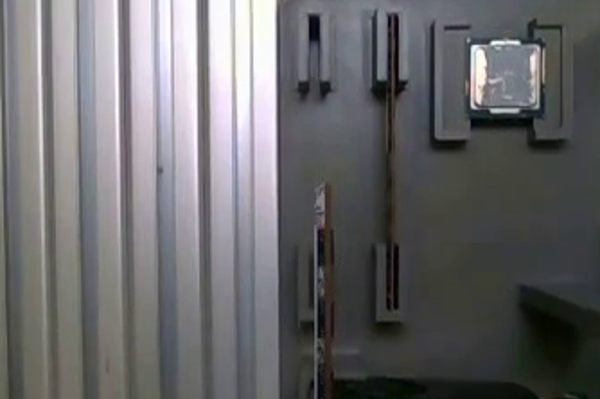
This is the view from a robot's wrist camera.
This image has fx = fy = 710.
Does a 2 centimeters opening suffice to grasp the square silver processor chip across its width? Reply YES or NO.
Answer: NO.
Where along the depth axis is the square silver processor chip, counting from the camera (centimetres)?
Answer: 32.7 centimeters.
